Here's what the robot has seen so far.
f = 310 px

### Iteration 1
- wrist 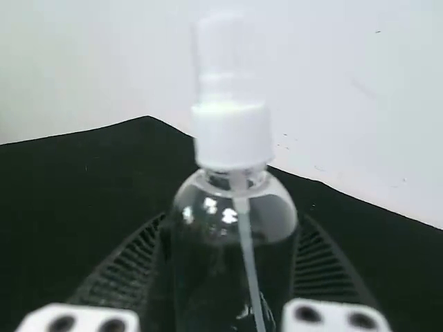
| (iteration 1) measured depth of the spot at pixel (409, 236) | 0.250 m. |
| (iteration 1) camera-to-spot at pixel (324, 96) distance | 0.312 m. |

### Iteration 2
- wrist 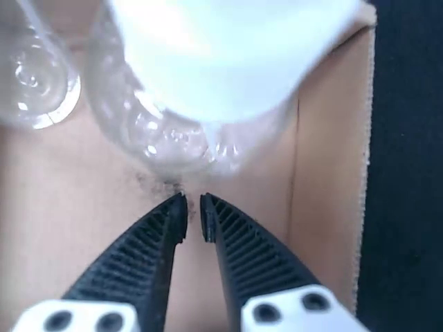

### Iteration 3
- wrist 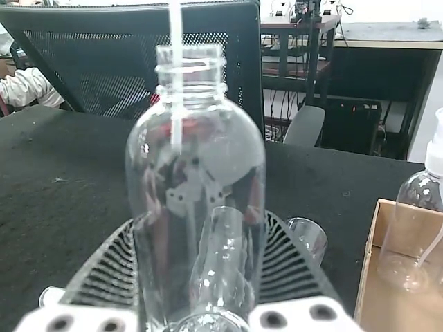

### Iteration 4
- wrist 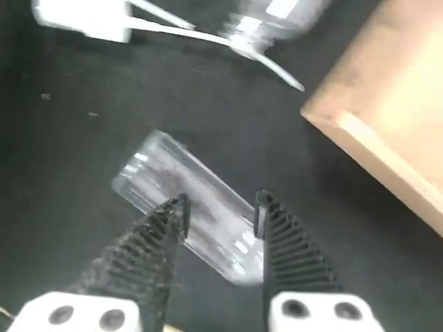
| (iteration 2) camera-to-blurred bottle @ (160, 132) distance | 0.135 m. |
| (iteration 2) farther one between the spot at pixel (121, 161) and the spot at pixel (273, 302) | The spot at pixel (121, 161). |

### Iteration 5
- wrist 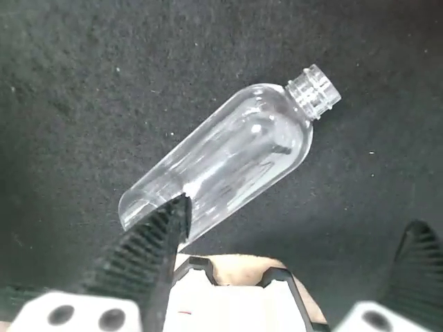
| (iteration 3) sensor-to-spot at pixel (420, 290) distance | 0.297 m. |
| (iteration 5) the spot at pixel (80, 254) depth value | 0.205 m. |
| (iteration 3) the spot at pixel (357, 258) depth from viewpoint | 0.342 m. |
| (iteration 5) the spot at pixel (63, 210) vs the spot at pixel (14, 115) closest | The spot at pixel (14, 115). |
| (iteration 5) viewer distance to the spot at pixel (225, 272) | 0.206 m. |
